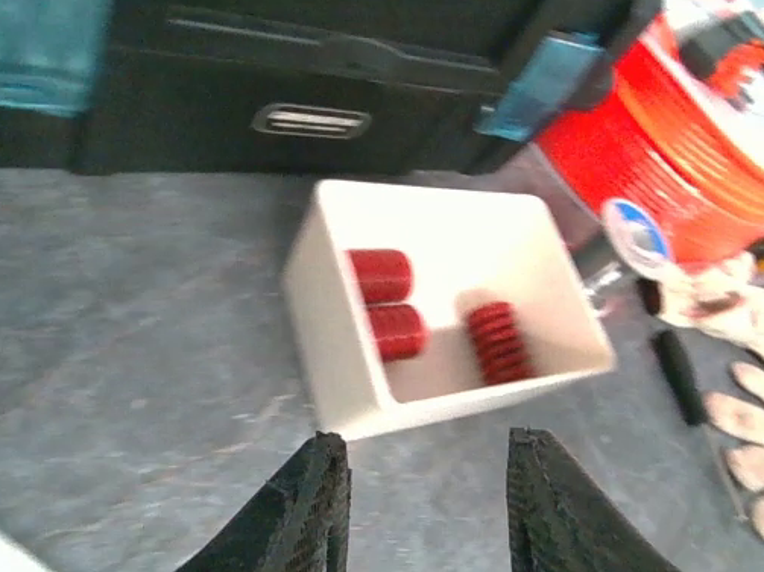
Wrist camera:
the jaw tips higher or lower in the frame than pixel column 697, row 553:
higher
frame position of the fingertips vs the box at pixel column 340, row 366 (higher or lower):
lower
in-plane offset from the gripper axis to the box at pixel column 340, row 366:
4.3 cm left; 7.5 cm down
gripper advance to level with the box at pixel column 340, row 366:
14.8 cm
